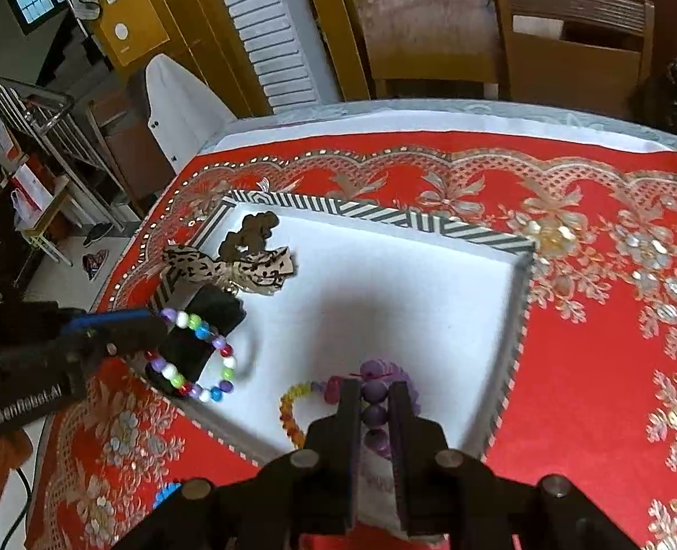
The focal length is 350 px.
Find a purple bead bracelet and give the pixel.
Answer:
(376, 402)

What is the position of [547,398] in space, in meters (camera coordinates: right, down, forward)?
(0.147, 0.086, 0.203)

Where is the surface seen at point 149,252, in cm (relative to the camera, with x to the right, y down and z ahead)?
(-26.5, -3.5, 43.9)

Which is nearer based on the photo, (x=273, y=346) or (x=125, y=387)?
(x=273, y=346)

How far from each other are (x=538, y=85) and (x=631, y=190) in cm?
49.1

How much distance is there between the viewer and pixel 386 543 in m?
0.179

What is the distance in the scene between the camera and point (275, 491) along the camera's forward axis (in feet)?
0.203

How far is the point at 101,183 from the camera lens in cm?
196.4

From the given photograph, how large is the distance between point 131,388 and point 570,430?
16.02 inches

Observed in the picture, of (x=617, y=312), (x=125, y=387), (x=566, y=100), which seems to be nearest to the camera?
(x=617, y=312)

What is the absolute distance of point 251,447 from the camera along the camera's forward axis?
9.31 inches

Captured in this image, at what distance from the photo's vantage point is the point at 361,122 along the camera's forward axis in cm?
46.7

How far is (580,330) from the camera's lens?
22.1cm

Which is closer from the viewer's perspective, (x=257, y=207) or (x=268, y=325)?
(x=268, y=325)

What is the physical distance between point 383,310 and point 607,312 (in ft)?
0.626

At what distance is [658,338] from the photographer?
0.191m

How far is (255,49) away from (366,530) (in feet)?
3.897

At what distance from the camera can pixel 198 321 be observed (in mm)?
201
